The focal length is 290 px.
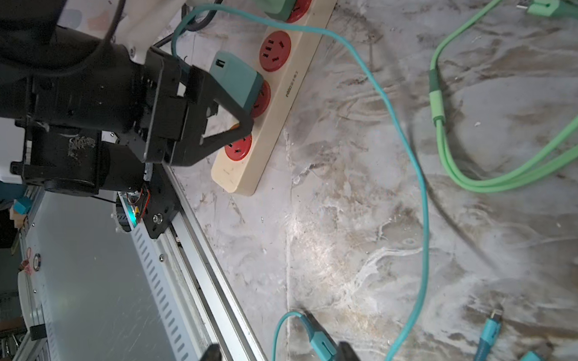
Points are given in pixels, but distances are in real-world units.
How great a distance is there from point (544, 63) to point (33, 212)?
0.97m

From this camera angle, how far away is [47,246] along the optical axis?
624 mm

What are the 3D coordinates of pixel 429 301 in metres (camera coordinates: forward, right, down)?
(0.209, 0.102, 0.082)

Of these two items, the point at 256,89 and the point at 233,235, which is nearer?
the point at 256,89

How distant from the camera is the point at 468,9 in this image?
22.2 cm

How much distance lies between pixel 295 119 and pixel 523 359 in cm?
24.1

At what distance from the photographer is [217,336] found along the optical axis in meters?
0.32

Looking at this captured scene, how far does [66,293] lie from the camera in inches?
21.42

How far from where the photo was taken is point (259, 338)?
28.5 centimetres

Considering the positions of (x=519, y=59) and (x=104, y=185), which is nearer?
(x=519, y=59)

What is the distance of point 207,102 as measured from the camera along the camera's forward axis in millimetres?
208

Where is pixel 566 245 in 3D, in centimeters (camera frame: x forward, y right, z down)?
(17.5, 16.5, 3.7)

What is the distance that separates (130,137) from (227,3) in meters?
0.25

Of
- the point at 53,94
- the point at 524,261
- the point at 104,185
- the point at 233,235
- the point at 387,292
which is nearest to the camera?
the point at 53,94

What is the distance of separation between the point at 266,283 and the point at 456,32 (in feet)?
0.84

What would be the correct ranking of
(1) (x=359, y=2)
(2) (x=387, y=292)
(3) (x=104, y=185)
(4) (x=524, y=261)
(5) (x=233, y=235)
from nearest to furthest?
1. (4) (x=524, y=261)
2. (2) (x=387, y=292)
3. (1) (x=359, y=2)
4. (5) (x=233, y=235)
5. (3) (x=104, y=185)

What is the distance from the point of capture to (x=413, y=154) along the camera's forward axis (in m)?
0.23

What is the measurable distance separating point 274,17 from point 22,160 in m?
0.30

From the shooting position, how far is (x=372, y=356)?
225 mm

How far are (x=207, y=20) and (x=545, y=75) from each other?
0.34 metres

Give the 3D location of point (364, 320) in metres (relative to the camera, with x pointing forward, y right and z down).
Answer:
(0.232, 0.061, 0.107)

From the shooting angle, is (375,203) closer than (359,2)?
Yes

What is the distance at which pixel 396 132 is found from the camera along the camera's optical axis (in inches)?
9.39
